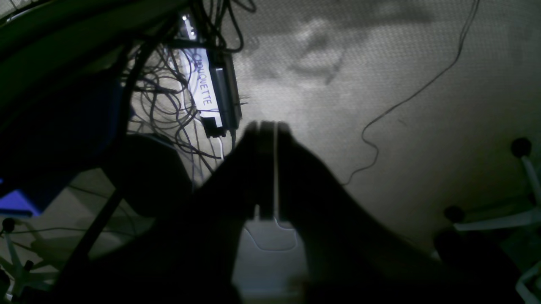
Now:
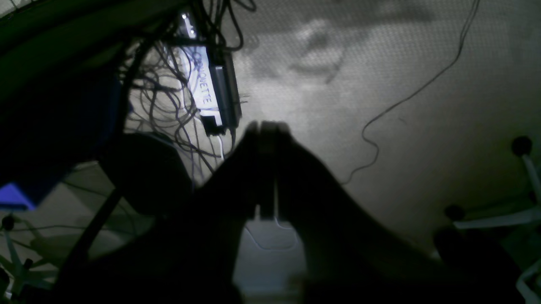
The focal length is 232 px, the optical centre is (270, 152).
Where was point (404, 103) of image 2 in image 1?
[404, 104]
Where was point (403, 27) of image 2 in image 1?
[402, 28]
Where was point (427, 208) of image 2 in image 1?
[427, 209]
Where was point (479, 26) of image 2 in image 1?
[478, 27]
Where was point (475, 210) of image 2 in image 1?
[476, 211]
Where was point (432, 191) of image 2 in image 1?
[432, 192]
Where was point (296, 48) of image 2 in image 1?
[296, 49]
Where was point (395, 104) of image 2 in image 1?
[395, 105]
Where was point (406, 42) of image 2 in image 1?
[406, 43]
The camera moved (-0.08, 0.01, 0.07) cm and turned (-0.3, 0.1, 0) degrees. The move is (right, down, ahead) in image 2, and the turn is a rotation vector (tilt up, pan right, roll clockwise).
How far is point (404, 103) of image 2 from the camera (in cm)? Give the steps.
Same point in image 1: (404, 104)
Lens distortion: small
Corrected for the turn = (404, 104) rotated by (0.3, -0.1, 0) degrees = (404, 103)
Disparity in x = 404 - 404 = 0 px, too small to triangulate
Estimated depth: about 73.6 cm
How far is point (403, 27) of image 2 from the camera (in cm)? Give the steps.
Same point in image 1: (402, 28)
Lens distortion: small
Corrected for the turn = (402, 28) rotated by (0.3, -0.1, 0) degrees = (402, 27)
Disparity in x = 402 - 403 = -1 px, too small to triangulate
Estimated depth: about 60.7 cm
